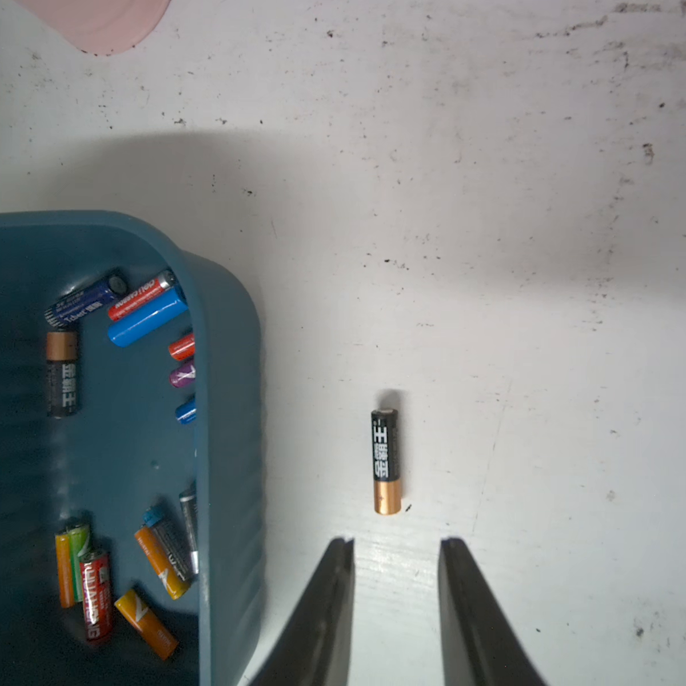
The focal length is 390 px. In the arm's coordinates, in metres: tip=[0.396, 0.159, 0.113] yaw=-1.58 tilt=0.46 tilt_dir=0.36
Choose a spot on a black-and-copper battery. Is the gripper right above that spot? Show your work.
Black-and-copper battery: pixel (383, 418)
Spot straight below the gripper: (425, 440)
Error right in the picture ≈ -0.020 m
Error up in the picture ≈ 0.013 m
Picture right, in the arm's axes = (cos(yaw), sin(yaw)) = (cos(-1.58), sin(-1.58)) = (-0.009, -1.000)
Picture up, in the arm's axes = (-sin(yaw), cos(yaw)) = (1.000, -0.009)
Move = error right × picture right + error up × picture up = -0.020 × (-0.009, -1.000) + 0.013 × (1.000, -0.009) = (0.013, 0.020) m
Target = tip + move = (0.396, 0.159) + (0.013, 0.020) = (0.409, 0.179) m
Length of the move = √(0.013² + 0.020²) = 0.024 m
Lined up (within 0.02 m)? 0.024 ≥ 0.02, so no
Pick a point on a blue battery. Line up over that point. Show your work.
Blue battery: pixel (106, 291)
Spot straight below the gripper: (425, 440)
Error right in the picture ≈ -0.178 m
Error up in the picture ≈ 0.071 m
Picture right, in the arm's axes = (cos(yaw), sin(yaw)) = (cos(-1.58), sin(-1.58)) = (-0.009, -1.000)
Picture up, in the arm's axes = (-sin(yaw), cos(yaw)) = (1.000, -0.009)
Move = error right × picture right + error up × picture up = -0.178 × (-0.009, -1.000) + 0.071 × (1.000, -0.009) = (0.073, 0.177) m
Target = tip + move = (0.396, 0.159) + (0.073, 0.177) = (0.469, 0.336) m
Length of the move = √(0.073² + 0.177²) = 0.191 m
Already lined up (within 0.02 m)? 0.191 ≥ 0.02, so no
